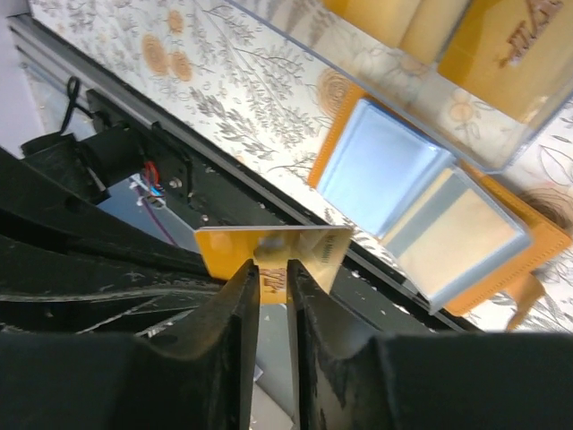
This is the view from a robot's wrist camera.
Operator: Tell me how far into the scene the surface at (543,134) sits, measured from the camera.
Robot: 20.5 centimeters
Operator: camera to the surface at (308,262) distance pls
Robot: 15.7 centimeters
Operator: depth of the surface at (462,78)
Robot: 20.5 centimeters
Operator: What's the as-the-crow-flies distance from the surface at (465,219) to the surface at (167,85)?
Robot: 30.7 centimeters
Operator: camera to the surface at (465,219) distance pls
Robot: 23.9 centimeters
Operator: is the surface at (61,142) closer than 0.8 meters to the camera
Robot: yes
